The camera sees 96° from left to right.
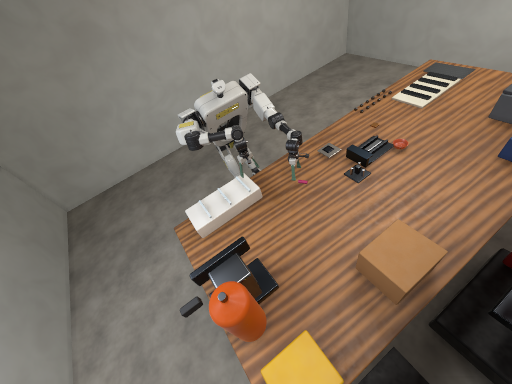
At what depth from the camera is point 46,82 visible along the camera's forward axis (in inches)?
107.61

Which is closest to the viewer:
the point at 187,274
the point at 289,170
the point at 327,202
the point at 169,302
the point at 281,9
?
the point at 327,202

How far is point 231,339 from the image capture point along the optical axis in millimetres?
1215

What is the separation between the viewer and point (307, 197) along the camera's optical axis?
1.70 m

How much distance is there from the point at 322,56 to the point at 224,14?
2.32 meters

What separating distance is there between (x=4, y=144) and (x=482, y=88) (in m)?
5.16

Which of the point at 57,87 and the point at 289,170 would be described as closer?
the point at 289,170

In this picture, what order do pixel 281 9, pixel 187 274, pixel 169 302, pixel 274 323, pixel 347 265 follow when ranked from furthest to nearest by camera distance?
pixel 281 9 > pixel 187 274 > pixel 169 302 > pixel 347 265 > pixel 274 323

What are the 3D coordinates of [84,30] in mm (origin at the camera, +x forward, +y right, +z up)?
(2673, -1993, 1877)

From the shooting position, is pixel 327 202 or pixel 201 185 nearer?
pixel 327 202

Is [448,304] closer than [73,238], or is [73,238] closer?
[448,304]

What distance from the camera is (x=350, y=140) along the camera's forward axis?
6.526 ft

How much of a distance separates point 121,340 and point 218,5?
426.7cm

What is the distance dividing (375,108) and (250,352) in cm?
224.1

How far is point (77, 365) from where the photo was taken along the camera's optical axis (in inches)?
83.64

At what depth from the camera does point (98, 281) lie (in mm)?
2671

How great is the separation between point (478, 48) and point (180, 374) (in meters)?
5.39

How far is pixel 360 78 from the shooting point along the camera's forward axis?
13.909 feet

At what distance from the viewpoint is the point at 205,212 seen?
1.67m

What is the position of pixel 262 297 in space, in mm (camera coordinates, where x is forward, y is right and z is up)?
(1270, 36, -582)

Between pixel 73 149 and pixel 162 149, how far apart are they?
1.21 metres

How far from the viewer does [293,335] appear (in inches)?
45.77

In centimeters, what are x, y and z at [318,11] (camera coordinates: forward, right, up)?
(417.0, 113.4, 327.4)
